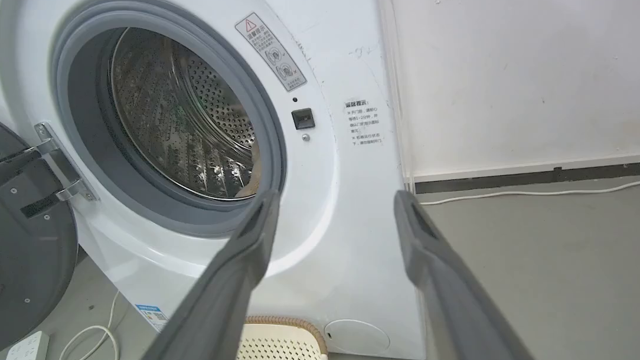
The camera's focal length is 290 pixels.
The vector from the cream basket @ 283,353 to the washing machine @ 342,220 has a length of 331 mm.
Given point 422,265 and the cream basket @ 283,353, the farther one from the lens is the cream basket @ 283,353.
The camera is separated from point 502,213 by 764 mm.
The z-distance from the camera to point 619,12 is 568 mm.
The distance between the lens and the washing machine @ 342,220 is 355 mm.
In camera coordinates, point 316,101 has a depth of 303 mm.
